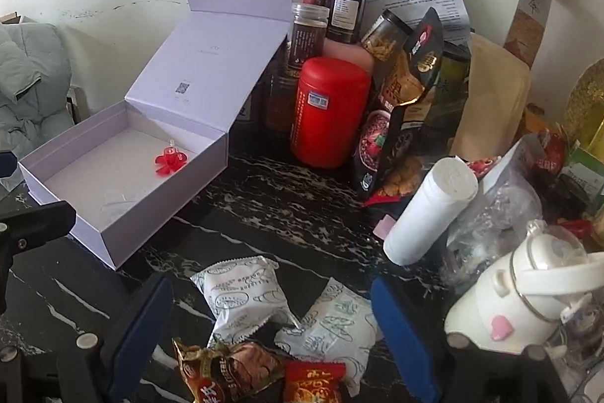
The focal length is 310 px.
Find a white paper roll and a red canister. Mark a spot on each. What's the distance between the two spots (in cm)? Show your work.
White paper roll: pixel (428, 209), depth: about 27.4 cm
Red canister: pixel (332, 110), depth: about 40.2 cm
Offset in the image plane: about 15.0 cm
Depth offset = 40.2 - 27.4 = 12.8 cm
Straight-line distance = sqrt(offset in the image plane^2 + depth offset^2) = sqrt(15.0^2 + 12.8^2) = 19.7 cm
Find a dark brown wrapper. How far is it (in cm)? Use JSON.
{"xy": [225, 373], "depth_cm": 18.4}
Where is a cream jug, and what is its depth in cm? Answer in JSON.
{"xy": [518, 299], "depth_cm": 17.4}
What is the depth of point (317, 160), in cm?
46.1
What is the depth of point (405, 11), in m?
0.43
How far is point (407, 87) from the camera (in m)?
0.33
